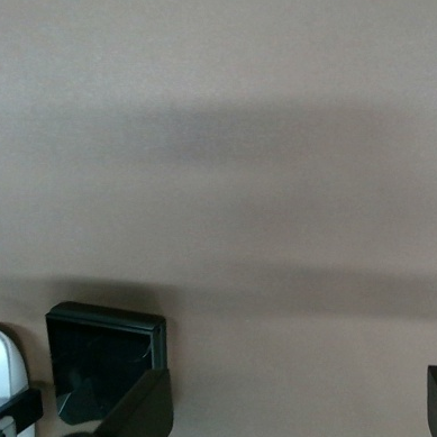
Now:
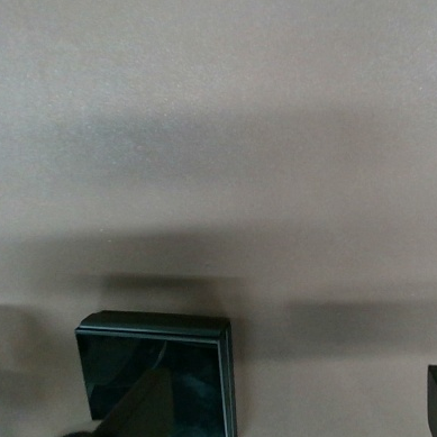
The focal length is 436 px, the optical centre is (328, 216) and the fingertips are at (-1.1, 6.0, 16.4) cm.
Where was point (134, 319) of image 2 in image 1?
[91, 311]
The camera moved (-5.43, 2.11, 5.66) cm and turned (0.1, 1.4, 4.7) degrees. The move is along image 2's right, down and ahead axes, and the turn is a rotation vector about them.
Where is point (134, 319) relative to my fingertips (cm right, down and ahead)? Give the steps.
Same point in image 1: (91, 311)
Lens distortion: small
Corrected for the turn = (91, 311) rotated by (-0.1, -1.4, -4.7) degrees = (86, 333)
Parallax in x = 86 - 134 = -48 px
Pixels from centre = 86 - 328 = -242 px
Depth = (focal length · move right - pixels from centre · move ahead) / parallax = (436 · (-5.43) - (-242) · 5.66) / (-48) = (-2367.48 - (-1369.72)) / (-48) = -997.76 / (-48) = 20.8 cm
Right of the camera = (x - centre x) · depth / focal length = (134 - 328) · 20.8 / 436 = -9.3 cm
Down from the camera = (y - centre y) · depth / focal length = (319 - 216) · 20.8 / 436 = 4.9 cm
From the fingertips = (right, down, depth) - fingertips = (-9.3, 4.9, 20.8) - (-1.1, 6.0, 16.4) = (-8.2, -1.1, 4.4) cm
Between the fingers? no
